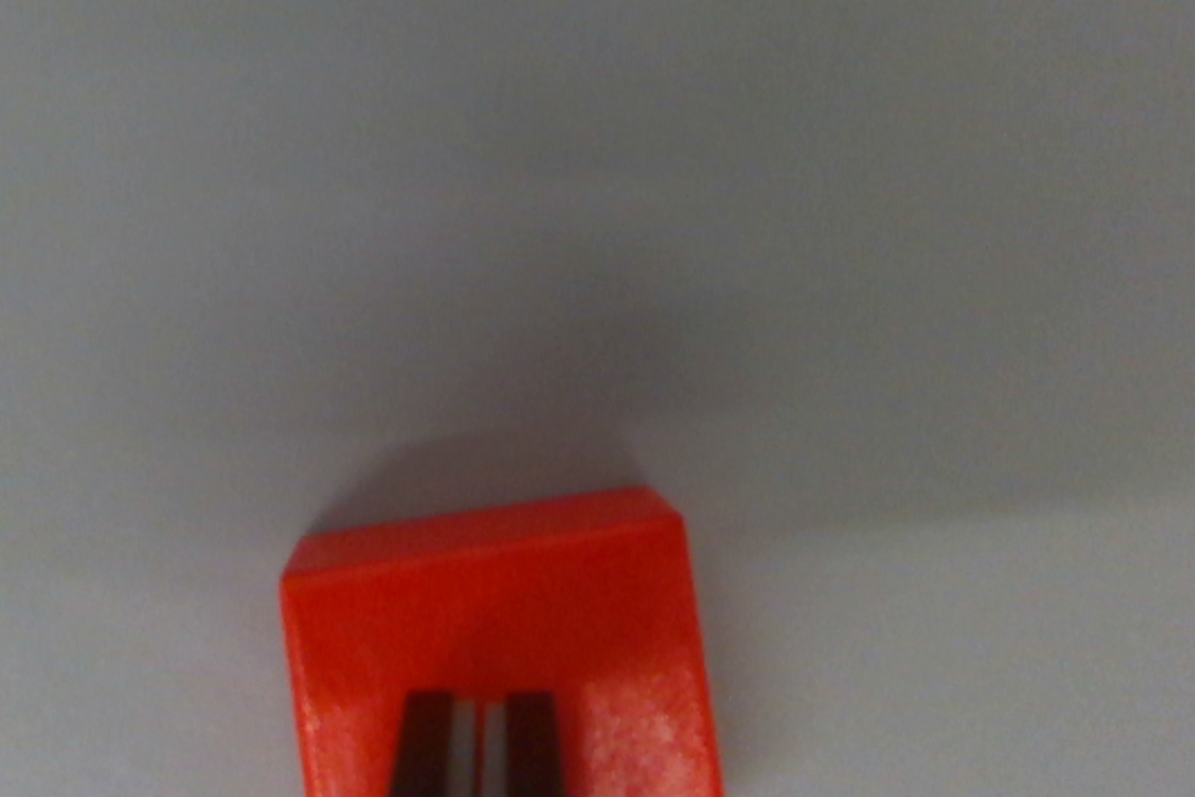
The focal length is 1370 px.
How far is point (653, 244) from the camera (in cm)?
16.9
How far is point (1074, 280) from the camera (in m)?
0.173
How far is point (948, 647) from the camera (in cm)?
17.2
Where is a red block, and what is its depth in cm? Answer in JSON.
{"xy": [509, 618], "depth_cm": 15.0}
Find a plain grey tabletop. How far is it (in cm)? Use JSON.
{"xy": [475, 122], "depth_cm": 16.7}
